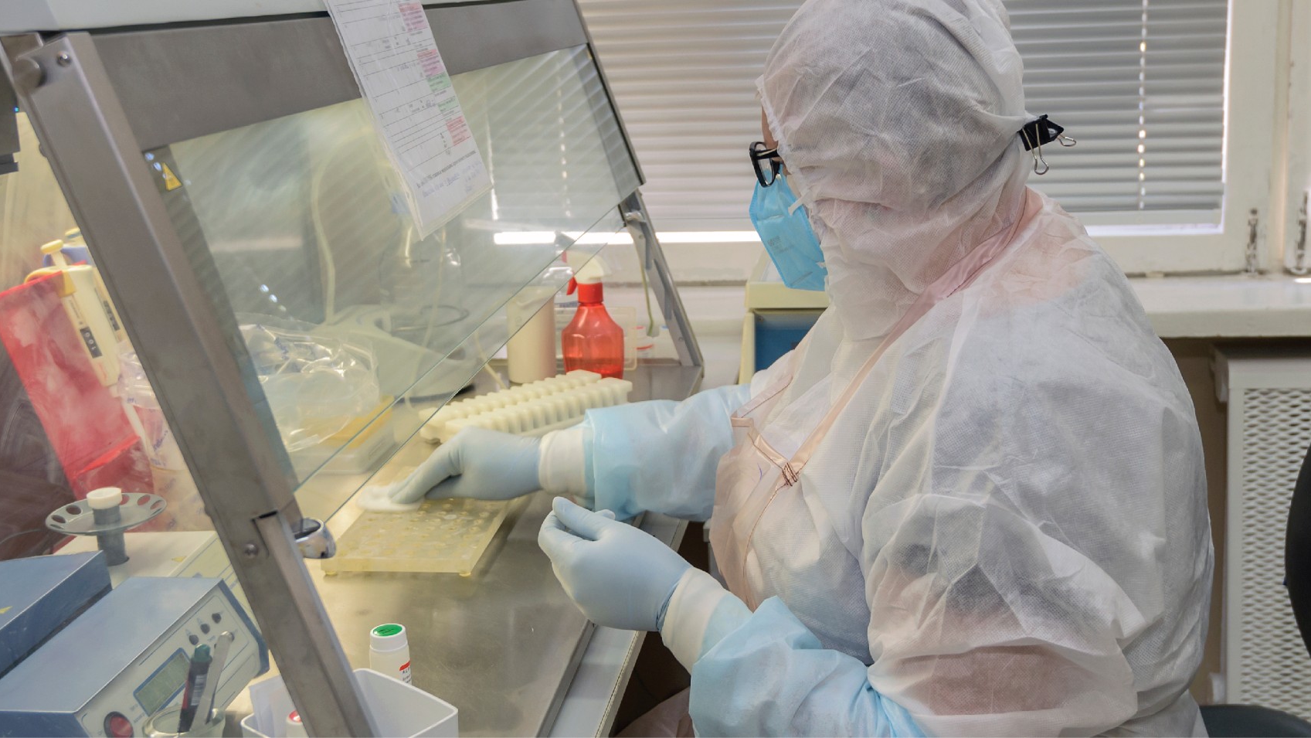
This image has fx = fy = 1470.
Input: What depth does the camera see the white tube rack at?
Output: 145cm.
Input: How far is the blue nitrile glove seen at <611, 568> from me, looking through this camera?
Output: 108cm.
Input: What's the spatial distance between the blue nitrile glove seen at <611, 568> and the white tube rack seen at <529, 406>?
Output: 39cm.
